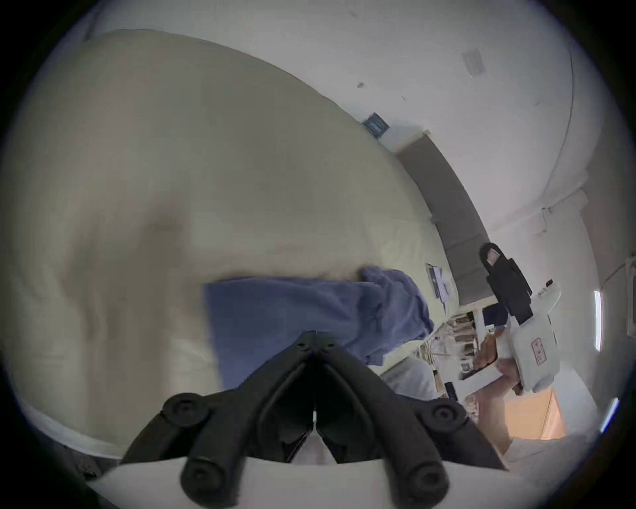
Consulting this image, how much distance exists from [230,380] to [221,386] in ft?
0.04

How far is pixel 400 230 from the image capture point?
1.790 feet

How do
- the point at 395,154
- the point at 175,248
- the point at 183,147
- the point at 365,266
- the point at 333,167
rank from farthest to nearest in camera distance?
the point at 395,154 → the point at 333,167 → the point at 365,266 → the point at 183,147 → the point at 175,248

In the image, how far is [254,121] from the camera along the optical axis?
0.28 meters

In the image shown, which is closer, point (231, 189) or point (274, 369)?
point (274, 369)

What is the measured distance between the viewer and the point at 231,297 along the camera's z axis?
0.16 meters

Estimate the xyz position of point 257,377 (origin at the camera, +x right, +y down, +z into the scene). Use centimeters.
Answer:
(-2.5, 5.0, 6.4)

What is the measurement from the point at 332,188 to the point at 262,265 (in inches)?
9.16

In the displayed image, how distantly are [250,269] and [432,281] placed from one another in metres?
0.68

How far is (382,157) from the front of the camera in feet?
2.65

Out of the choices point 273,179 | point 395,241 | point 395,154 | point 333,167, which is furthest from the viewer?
point 395,154

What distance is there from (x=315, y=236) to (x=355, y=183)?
25.7cm

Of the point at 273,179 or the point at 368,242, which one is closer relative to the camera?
the point at 273,179

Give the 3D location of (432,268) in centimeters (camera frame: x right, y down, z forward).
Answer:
(46.5, 5.5, 67.5)

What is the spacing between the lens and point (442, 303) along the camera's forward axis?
650mm

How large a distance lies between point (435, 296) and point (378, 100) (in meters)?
1.11

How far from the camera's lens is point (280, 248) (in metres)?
0.22

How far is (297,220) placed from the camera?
26.1 centimetres

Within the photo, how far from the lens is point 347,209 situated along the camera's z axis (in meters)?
0.37

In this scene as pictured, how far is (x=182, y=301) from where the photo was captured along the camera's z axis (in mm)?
130

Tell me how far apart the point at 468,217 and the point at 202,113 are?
1.18 meters

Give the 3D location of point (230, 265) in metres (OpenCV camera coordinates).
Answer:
(-0.088, 0.010, 0.174)
